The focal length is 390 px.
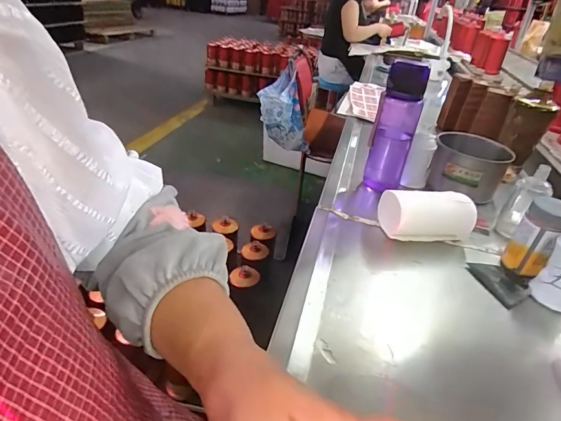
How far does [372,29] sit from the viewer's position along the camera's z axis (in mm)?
2419

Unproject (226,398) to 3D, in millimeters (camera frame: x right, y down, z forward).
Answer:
(-28, 98, 202)

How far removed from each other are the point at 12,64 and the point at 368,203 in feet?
1.994

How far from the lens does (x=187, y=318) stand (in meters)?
0.253

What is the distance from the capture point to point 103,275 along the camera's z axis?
0.315 meters

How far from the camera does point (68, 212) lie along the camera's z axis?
9.64 inches

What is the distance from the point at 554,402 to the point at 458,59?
2129mm

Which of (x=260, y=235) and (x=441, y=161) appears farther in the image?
(x=260, y=235)

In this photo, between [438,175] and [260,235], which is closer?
[438,175]

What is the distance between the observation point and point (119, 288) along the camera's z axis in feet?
0.925

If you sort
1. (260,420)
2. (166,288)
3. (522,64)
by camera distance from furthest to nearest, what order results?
(522,64) > (166,288) > (260,420)

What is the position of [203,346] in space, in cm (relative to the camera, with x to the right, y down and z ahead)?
(-4.7, 8.3, 23.6)

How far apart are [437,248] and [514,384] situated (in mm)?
217

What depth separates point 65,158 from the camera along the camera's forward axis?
24.1cm

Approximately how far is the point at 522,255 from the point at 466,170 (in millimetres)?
214

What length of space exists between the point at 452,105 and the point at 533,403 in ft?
2.555

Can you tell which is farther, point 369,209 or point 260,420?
point 369,209

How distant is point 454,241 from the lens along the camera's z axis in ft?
1.993

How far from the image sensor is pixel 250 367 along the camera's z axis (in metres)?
0.213

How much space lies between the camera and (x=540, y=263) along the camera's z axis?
21.26 inches

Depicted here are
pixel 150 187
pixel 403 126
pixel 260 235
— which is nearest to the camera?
pixel 150 187

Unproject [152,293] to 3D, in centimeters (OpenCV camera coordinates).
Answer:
(-9.2, 6.0, 27.7)

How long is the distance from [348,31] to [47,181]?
2.415 meters
